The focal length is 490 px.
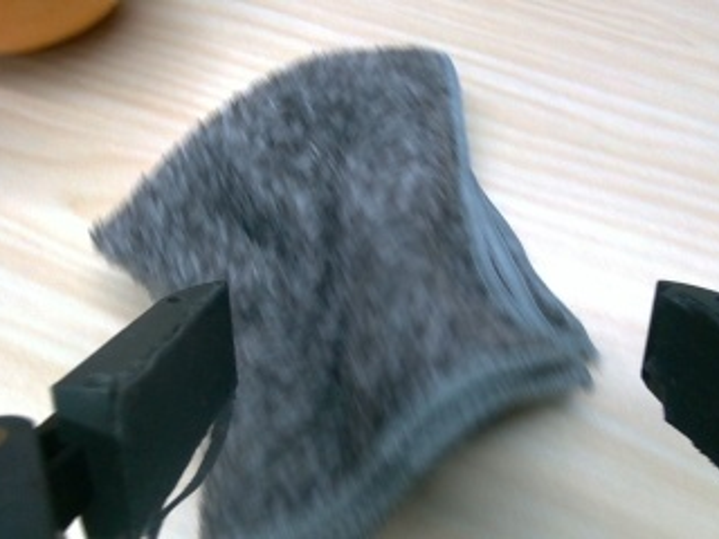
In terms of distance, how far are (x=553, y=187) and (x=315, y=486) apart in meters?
0.141

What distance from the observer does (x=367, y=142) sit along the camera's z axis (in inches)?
7.10

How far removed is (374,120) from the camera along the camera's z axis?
0.609ft

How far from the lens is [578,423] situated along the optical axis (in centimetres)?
15.3

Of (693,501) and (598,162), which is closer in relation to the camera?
(693,501)

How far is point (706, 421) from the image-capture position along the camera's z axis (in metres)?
0.076

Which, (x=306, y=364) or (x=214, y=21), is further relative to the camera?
(x=214, y=21)

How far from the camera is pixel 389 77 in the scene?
196 mm

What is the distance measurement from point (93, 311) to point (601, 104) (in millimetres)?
219

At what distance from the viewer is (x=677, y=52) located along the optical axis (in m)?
0.219

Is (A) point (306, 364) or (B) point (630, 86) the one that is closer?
(A) point (306, 364)

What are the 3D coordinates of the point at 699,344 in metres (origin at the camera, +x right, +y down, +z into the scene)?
(0.057, 0.013, 0.077)

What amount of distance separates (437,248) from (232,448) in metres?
0.084

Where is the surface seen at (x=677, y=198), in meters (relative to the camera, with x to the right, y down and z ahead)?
(0.128, -0.029, 0.186)

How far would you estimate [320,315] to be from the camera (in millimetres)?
152

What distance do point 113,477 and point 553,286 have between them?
0.495ft

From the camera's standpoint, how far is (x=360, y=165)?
0.176 metres

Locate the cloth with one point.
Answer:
(371, 293)
